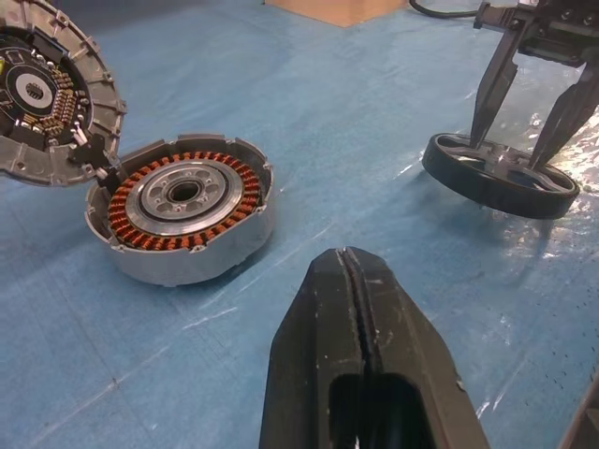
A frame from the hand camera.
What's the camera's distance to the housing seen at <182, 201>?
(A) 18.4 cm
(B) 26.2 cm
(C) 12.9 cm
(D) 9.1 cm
(A)
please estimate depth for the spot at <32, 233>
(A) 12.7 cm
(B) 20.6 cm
(B)
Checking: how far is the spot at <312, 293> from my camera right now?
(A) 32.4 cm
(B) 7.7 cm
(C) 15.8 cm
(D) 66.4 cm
(B)
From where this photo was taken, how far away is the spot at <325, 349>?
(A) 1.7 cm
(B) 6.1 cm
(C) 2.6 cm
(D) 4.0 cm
(B)
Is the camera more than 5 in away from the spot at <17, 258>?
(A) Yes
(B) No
(A)
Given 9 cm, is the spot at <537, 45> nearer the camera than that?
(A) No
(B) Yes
(A)
